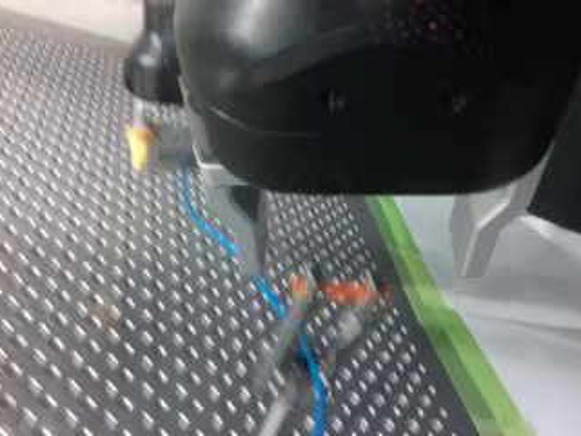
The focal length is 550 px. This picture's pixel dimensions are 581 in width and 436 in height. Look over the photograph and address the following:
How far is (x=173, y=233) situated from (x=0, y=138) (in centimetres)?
16.9

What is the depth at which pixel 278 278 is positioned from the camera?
1.490 feet

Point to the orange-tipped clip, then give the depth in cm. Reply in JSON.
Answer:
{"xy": [347, 293], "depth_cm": 19.5}

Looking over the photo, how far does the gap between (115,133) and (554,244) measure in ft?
1.936

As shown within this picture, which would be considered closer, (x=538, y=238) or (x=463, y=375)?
(x=463, y=375)

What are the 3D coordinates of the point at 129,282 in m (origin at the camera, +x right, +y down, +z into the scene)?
(-0.114, 0.046, 0.398)

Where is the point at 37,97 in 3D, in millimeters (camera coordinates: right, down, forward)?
(-247, -118, 559)

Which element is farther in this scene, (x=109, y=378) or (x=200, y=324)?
(x=200, y=324)

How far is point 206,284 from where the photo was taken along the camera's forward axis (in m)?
0.420

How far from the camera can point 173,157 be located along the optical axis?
39.3 cm

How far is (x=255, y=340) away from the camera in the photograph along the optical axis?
15.34 inches

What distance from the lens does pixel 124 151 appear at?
532mm

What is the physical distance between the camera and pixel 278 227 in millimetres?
517

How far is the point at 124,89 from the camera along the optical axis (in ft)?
2.105

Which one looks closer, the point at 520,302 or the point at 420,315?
the point at 420,315

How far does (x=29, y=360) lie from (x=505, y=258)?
527 mm

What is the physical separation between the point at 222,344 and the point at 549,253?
20.68 inches

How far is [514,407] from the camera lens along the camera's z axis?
424 mm
